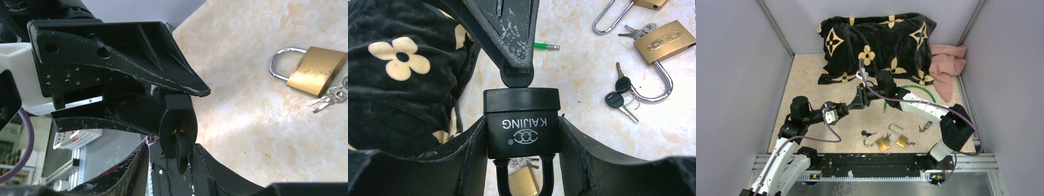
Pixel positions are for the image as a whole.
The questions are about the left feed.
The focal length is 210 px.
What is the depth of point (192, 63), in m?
0.505
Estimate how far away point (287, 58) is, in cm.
34.2
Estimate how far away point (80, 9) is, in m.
0.209
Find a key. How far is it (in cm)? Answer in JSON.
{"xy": [180, 150], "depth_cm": 15.0}
